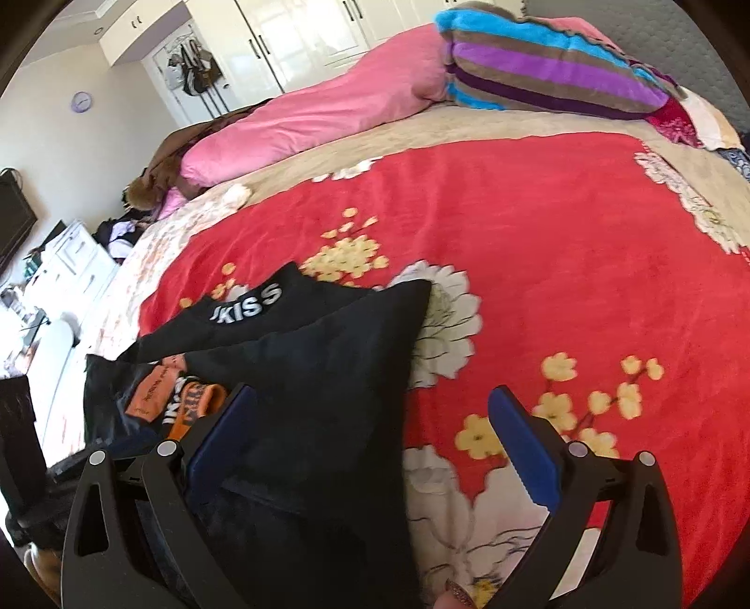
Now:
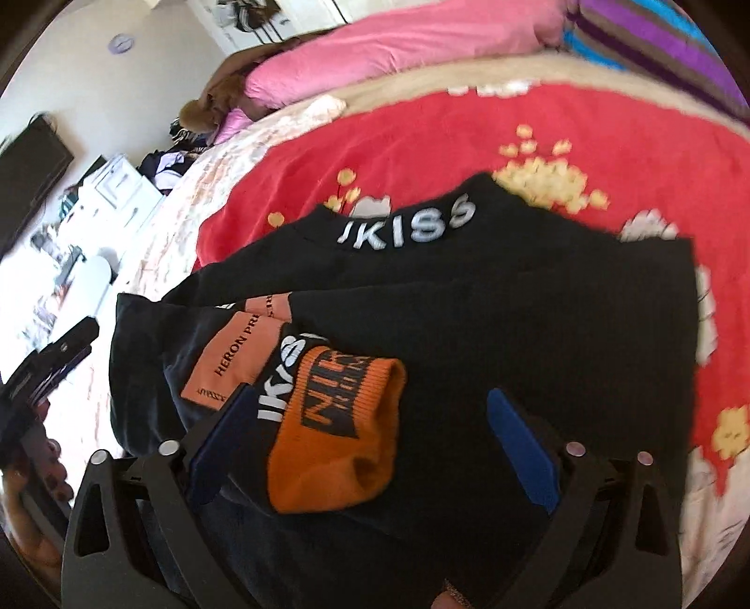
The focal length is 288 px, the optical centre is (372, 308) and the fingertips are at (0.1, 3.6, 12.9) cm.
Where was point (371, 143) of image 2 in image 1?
[249, 237]
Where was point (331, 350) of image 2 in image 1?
[197, 383]
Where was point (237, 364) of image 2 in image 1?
[156, 395]
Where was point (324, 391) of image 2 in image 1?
[190, 404]
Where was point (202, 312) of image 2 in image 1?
[139, 366]
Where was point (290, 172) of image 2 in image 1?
[196, 265]
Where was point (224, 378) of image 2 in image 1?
[149, 402]
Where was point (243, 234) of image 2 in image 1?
[165, 314]
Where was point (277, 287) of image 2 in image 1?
[180, 350]
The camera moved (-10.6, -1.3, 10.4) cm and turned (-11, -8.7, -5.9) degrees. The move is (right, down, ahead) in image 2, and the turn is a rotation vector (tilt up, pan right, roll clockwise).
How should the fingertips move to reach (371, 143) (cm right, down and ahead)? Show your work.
Same point in image 1: (249, 237)
Lens distortion: too large to triangulate
Depth by eye ≈ 27.0 cm
Right of the camera ≈ -0.1 cm
Down from the camera ≈ -17.5 cm
From the fingertips = (right, down, depth) - fingertips = (-0.1, -17.5, 27.0) - (0.1, 3.6, 12.9) = (-0.2, -21.1, 14.1) cm
Between the fingers? no
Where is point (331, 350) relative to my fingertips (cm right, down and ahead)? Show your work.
Same point in image 1: (197, 383)
Lens distortion: too large to triangulate
Depth by eye ≈ 14.8 cm
Right of the camera = (x - centre x) × depth / focal length = (331 - 372) × 14.8 / 288 = -2.1 cm
Down from the camera = (y - centre y) × depth / focal length = (350 - 308) × 14.8 / 288 = 2.2 cm
From the fingertips = (right, down, depth) - fingertips = (-2.1, 2.2, 14.8) - (0.1, 3.6, 12.9) = (-2.2, -1.4, 1.9) cm
Between the fingers? no
